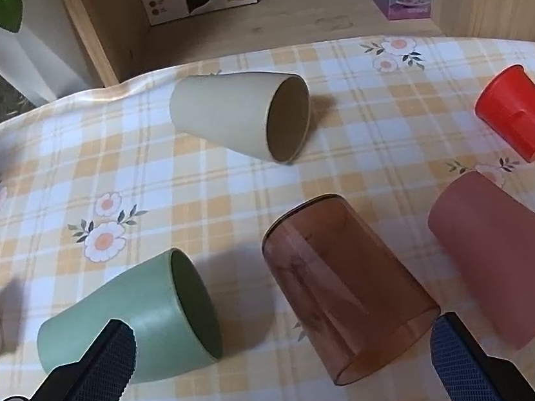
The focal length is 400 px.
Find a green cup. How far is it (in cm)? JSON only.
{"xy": [162, 298], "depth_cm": 19.0}
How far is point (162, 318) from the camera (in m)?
0.188
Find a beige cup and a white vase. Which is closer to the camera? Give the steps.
Beige cup: at (258, 115), depth ~ 27.3 cm
White vase: at (40, 60), depth ~ 35.8 cm
Depths: 27.3 < 35.8
Closer: beige cup
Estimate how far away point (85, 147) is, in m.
0.367
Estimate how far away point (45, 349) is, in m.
0.198
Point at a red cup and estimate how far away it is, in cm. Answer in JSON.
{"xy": [512, 106], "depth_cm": 27.6}
